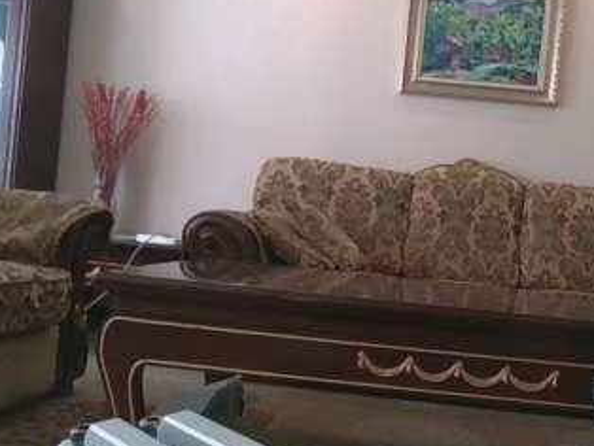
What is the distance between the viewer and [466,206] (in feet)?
11.055

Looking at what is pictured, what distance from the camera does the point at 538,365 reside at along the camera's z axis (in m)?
1.587

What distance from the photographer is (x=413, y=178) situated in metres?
3.487

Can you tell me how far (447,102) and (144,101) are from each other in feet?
5.055

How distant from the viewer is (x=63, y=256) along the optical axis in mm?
2421

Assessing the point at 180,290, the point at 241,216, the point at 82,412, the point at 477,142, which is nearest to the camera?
the point at 180,290

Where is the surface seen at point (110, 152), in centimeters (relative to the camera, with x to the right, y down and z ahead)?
(-91.6, -35.5, 382.0)

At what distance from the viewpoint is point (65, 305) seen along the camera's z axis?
232.3 cm

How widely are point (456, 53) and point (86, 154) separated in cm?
199.2

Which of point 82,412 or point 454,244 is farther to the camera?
point 454,244

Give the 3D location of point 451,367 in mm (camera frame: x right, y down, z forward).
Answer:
(344, 323, 1622)

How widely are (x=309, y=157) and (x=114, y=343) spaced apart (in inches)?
86.30

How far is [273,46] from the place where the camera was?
3841mm

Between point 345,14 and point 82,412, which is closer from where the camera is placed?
point 82,412

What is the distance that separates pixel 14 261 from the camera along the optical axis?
239.1 cm

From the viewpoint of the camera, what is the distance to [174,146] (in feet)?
12.895

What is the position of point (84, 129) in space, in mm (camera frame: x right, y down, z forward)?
(-1100, -491, 4024)

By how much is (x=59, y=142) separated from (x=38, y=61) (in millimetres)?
449

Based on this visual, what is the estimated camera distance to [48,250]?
2.385 m

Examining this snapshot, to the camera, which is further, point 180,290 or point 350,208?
point 350,208

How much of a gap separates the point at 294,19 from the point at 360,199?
105.1 cm

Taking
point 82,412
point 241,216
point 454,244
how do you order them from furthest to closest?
point 454,244 → point 241,216 → point 82,412

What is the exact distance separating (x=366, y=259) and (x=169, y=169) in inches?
47.25
